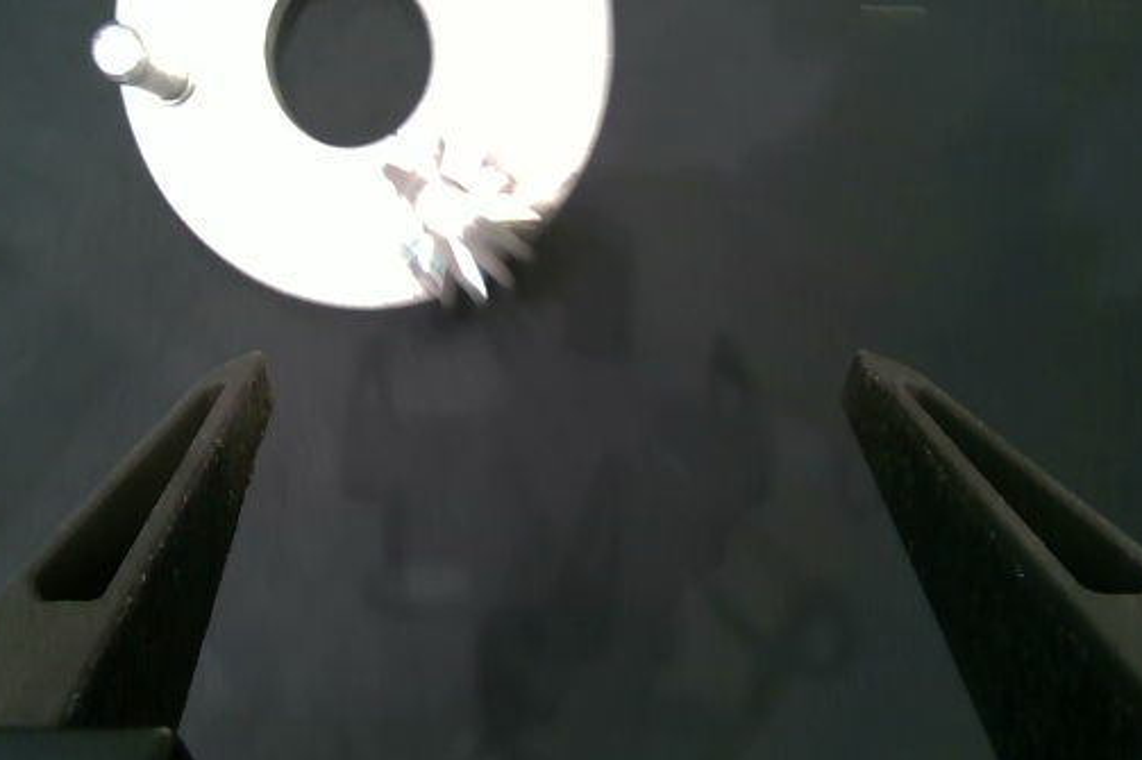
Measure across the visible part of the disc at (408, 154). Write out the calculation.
Physical size ≈ 12.5 cm
Edge pixels: (144, 154), (589, 154)
Size in pixels = 589 - 144 = 445 px
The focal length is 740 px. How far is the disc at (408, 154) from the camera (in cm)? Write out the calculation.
Depth = focal length · physical size / size in pixels = 740 · 12.5 / 445 = 20.8 cm
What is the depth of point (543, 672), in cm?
24.1
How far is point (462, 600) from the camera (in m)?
0.238
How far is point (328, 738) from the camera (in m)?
0.255
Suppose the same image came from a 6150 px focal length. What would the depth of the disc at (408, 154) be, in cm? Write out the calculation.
Depth = focal length · physical size / size in pixels = 6150 · 12.5 / 445 = 172.8 cm
